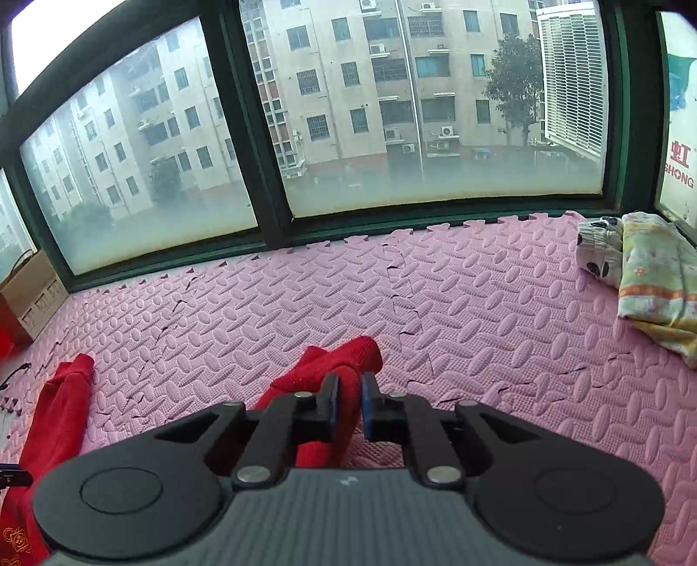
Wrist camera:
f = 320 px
Is the spot at pixel (485,200) nearer the camera than the spot at pixel (302,79), or is it the reverse?
[A] the spot at pixel (302,79) [B] the spot at pixel (485,200)
Answer: [A]
The spot at pixel (559,163) and the spot at pixel (496,382): which is further from the camera?
[A] the spot at pixel (559,163) [B] the spot at pixel (496,382)
Answer: [A]
From the camera, how far is the spot at pixel (298,145)?
[A] 43.7 cm [B] 75.7 cm [C] 14.6 cm [D] 25.3 cm
Answer: [A]
Range to the spot at pixel (377,138)?
[A] 19.8 cm [B] 4.2 cm [C] 42.9 cm [D] 9.1 cm
Answer: [C]
how far away is the spot at pixel (522,245) from the camera in this shot
[A] 25.4 cm [B] 36.6 cm
Answer: [B]
